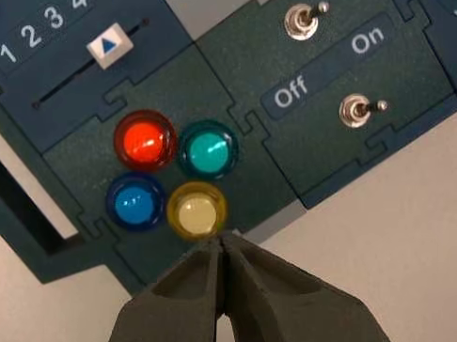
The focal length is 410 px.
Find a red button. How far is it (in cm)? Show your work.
Position in the image: (147, 140)
Edges: (114, 141), (177, 141)
Size in pixels = 177 - 114 = 63 px
Actual size ~ 3.2 cm
Depth = focal length * actual size / size in pixels = 410 * 3.2 / 63 = 20.8 cm
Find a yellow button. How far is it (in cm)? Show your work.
Position in the image: (196, 212)
Edges: (166, 210), (227, 210)
Size in pixels = 227 - 166 = 61 px
Actual size ~ 3.2 cm
Depth = focal length * actual size / size in pixels = 410 * 3.2 / 61 = 21.5 cm
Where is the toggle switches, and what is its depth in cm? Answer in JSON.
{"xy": [358, 110], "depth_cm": 20.6}
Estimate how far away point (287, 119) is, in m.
0.21
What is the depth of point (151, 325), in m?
0.08
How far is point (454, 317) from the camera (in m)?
0.33
